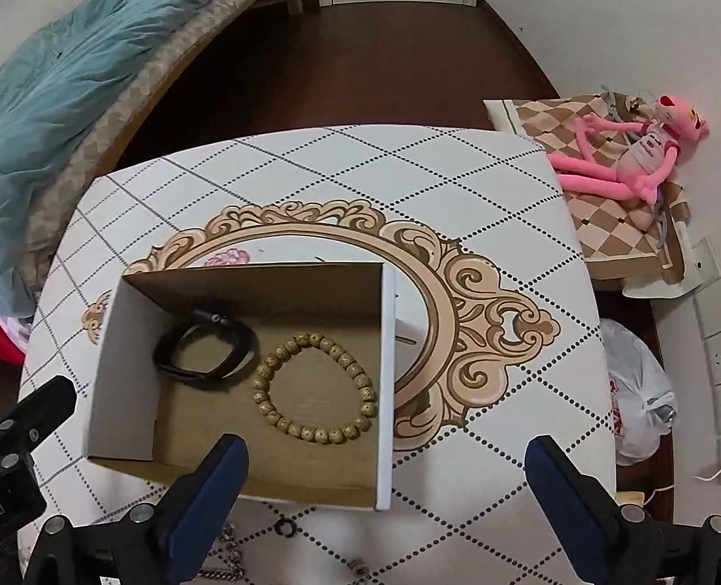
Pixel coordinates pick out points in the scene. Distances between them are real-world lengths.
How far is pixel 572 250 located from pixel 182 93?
5.477 feet

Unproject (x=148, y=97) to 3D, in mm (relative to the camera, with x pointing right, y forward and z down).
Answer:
(-457, 577, -435)

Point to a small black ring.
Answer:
(287,527)

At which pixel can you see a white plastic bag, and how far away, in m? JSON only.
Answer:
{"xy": [635, 392], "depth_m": 0.439}

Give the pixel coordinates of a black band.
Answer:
(205, 354)

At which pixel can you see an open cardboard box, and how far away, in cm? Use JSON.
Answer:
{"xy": [119, 386], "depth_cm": 18.7}

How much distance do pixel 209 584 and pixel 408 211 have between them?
325mm

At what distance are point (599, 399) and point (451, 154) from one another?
246 millimetres

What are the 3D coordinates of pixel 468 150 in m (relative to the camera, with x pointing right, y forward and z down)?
(0.101, 0.313, -0.140)

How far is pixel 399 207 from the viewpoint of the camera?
0.285 m

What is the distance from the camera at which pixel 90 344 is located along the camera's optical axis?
0.258 m

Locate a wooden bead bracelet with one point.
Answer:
(314, 389)

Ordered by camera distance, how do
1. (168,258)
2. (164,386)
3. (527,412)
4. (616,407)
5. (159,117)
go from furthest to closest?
1. (159,117)
2. (616,407)
3. (168,258)
4. (164,386)
5. (527,412)

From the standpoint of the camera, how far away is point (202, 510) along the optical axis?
7.3cm

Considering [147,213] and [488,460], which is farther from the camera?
[147,213]

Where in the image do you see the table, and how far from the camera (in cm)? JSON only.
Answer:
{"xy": [503, 180], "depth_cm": 29.3}

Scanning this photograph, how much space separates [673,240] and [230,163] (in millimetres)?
737

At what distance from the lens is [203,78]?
51.85 inches

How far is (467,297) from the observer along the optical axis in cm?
24.5

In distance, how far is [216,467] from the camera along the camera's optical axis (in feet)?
0.282

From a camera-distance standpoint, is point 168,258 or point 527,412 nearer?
point 527,412

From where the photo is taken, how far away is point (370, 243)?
10.67 inches

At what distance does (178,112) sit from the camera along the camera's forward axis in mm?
1196
